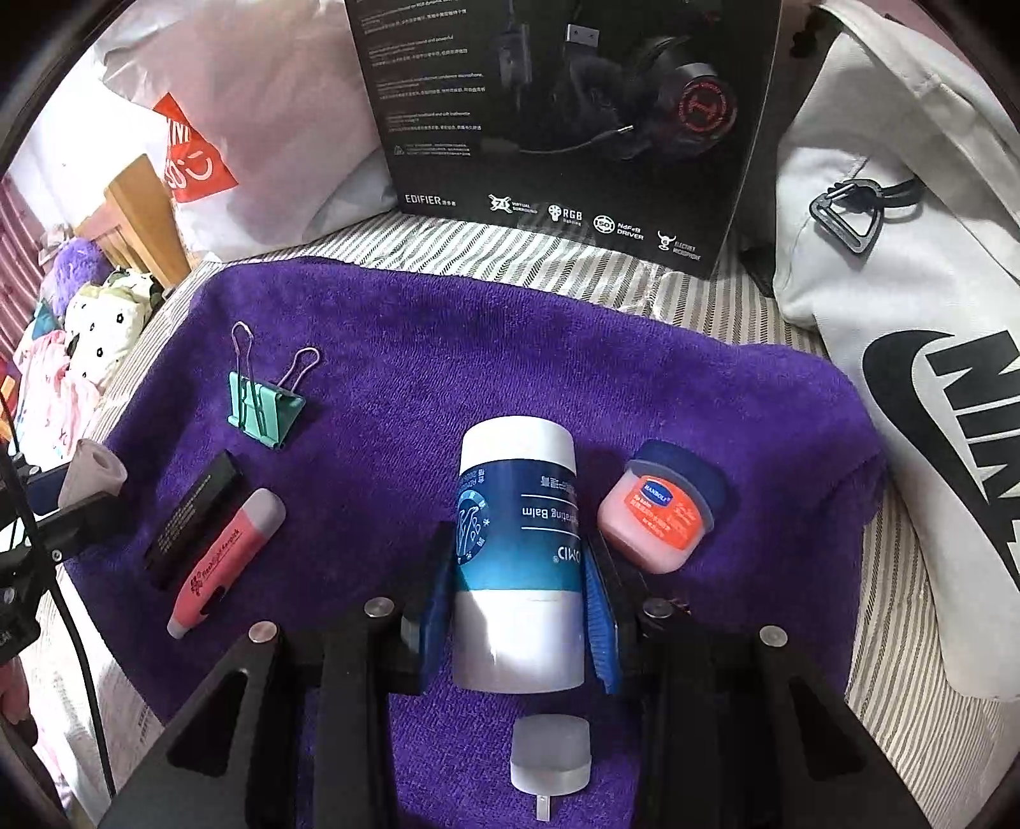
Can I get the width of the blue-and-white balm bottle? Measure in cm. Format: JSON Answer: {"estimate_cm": 3.3}
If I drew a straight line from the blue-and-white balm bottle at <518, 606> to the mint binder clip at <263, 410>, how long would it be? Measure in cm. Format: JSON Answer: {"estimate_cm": 13.5}
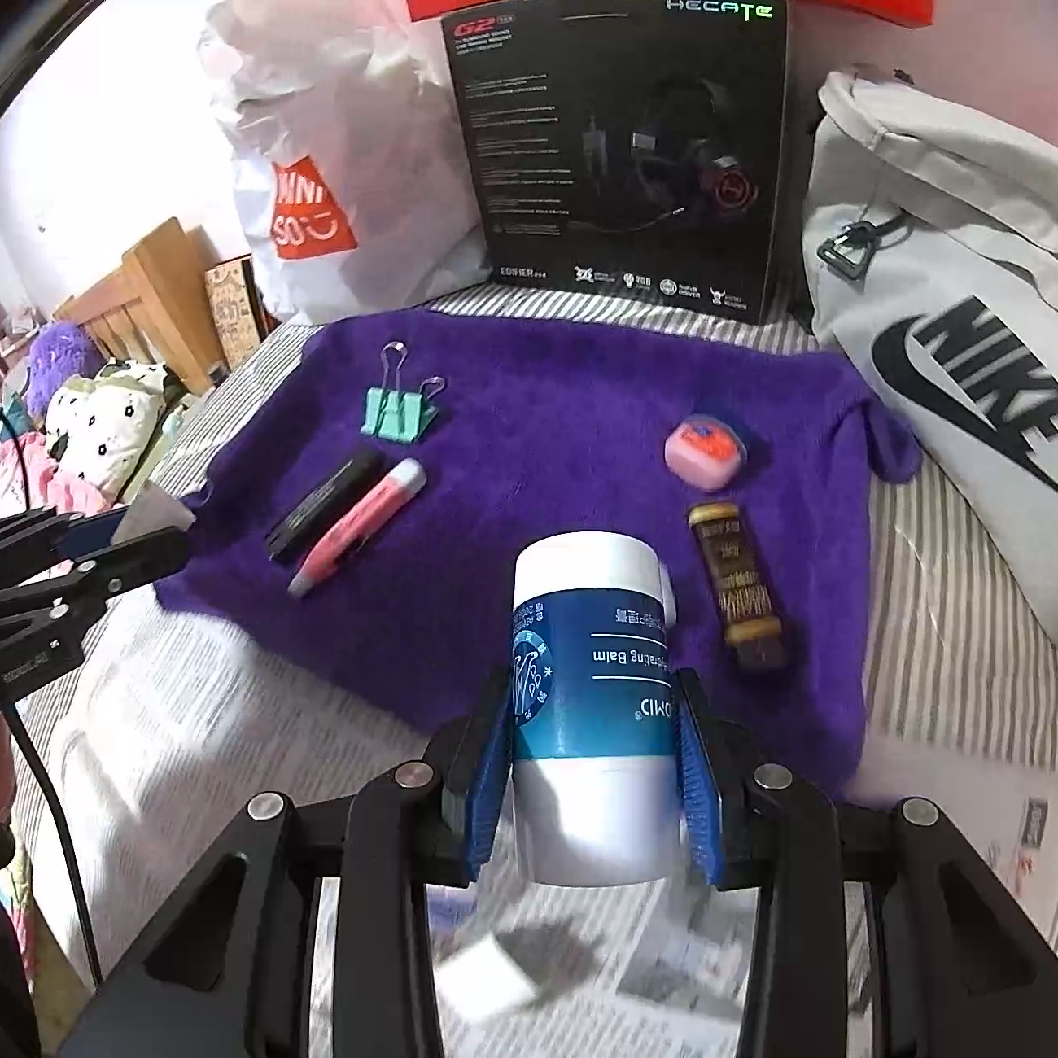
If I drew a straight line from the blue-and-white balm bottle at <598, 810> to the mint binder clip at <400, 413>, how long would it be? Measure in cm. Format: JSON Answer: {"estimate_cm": 23.8}
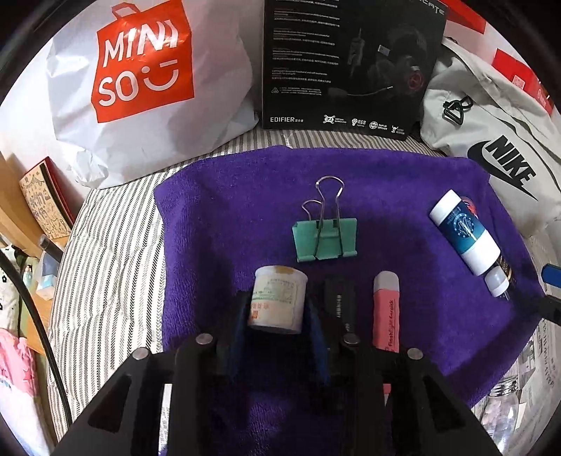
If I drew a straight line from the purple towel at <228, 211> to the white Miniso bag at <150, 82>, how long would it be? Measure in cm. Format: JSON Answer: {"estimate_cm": 11.5}
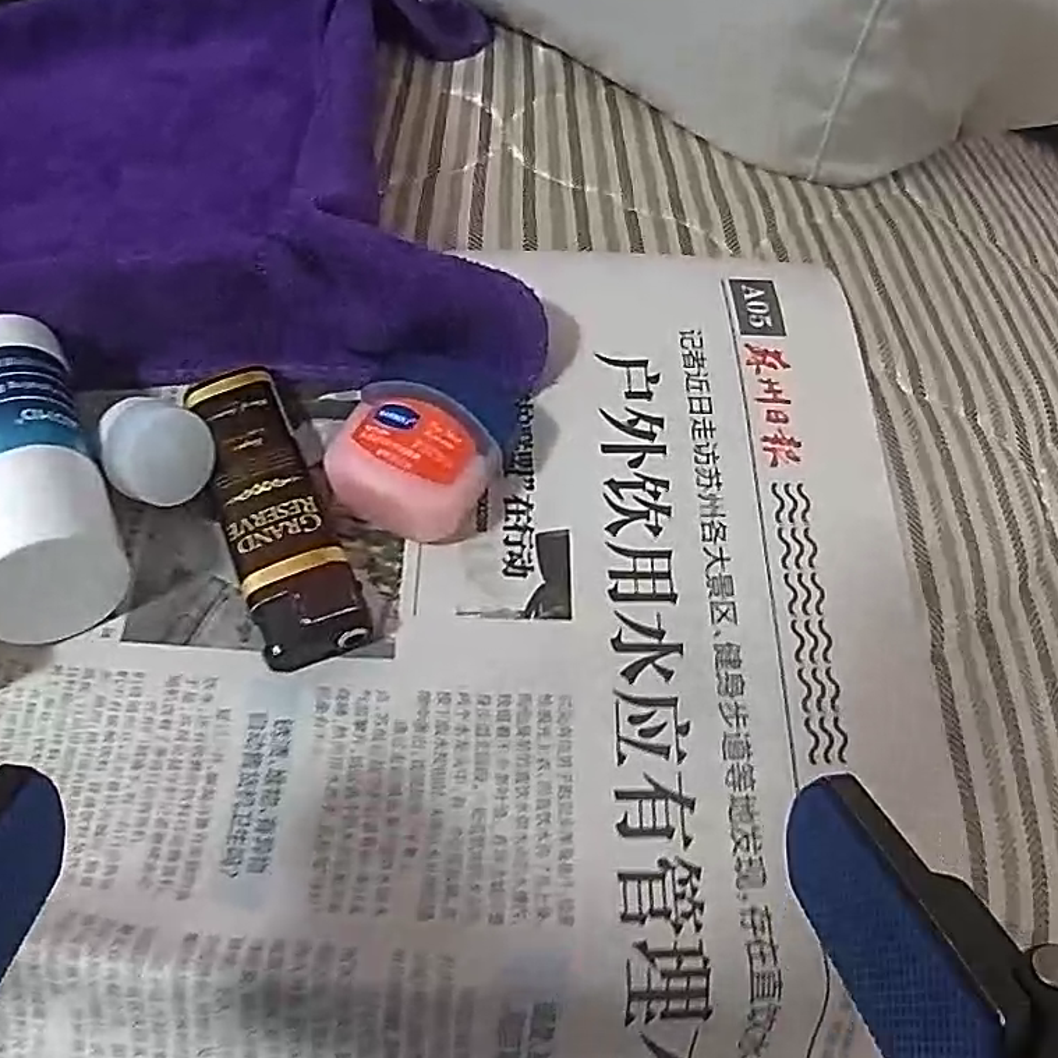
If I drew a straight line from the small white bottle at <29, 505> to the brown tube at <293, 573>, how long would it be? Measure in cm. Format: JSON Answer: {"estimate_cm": 5.5}
